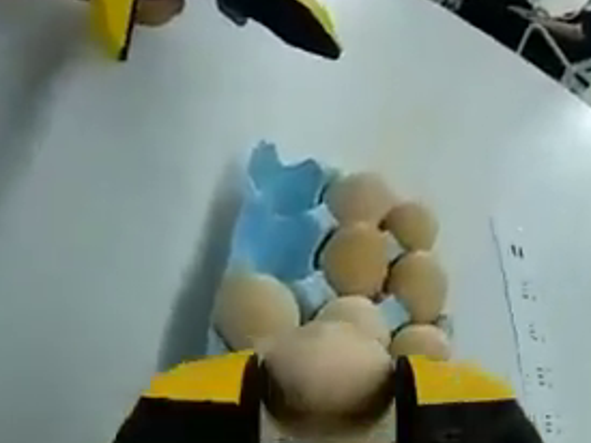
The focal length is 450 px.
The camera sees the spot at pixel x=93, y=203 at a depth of 25 cm.
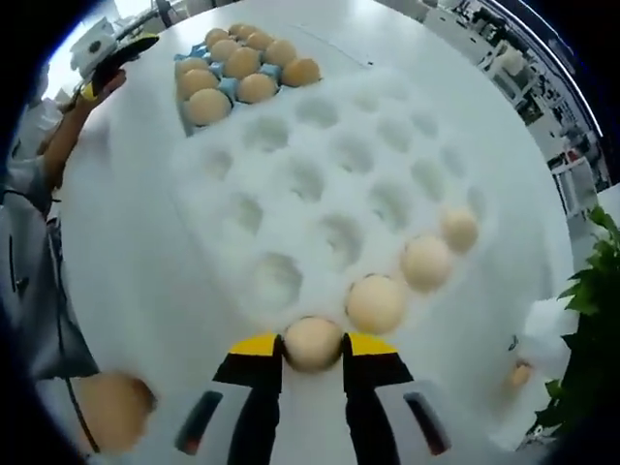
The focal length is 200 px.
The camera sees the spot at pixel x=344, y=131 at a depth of 16 cm.
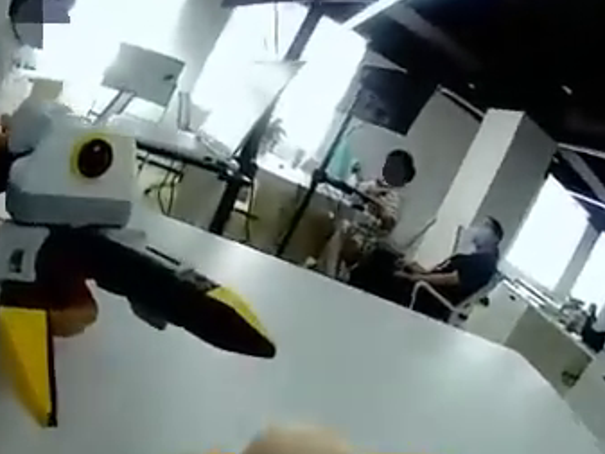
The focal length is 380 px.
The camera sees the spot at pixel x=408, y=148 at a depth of 457 cm.
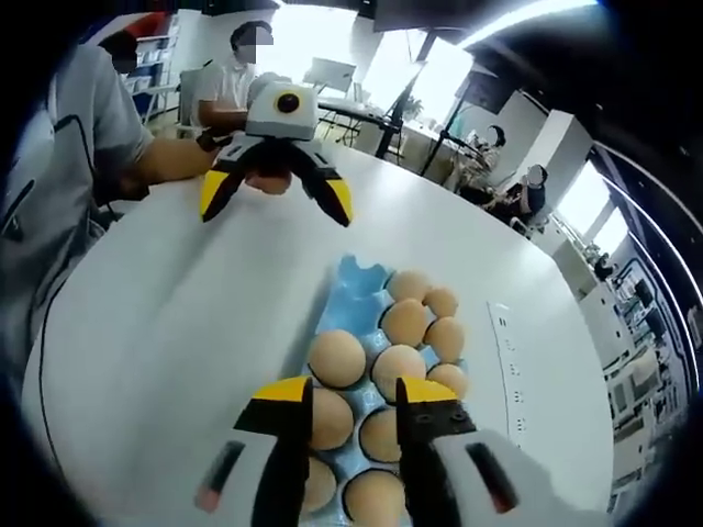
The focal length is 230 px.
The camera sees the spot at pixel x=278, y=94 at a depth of 17 cm.
